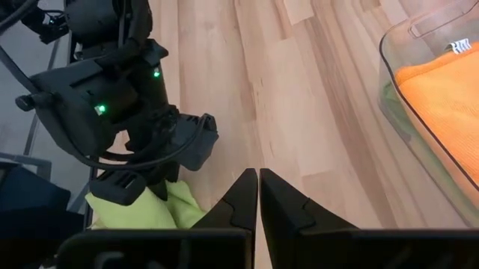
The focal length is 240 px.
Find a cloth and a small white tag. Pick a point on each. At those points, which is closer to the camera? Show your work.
Cloth: pixel (152, 213), depth ≈ 35.7 cm
Small white tag: pixel (461, 45), depth ≈ 27.3 cm
Depths: 27.3 < 35.7
Closer: small white tag
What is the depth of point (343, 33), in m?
0.390
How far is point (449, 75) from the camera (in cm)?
26.1
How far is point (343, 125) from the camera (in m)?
0.340
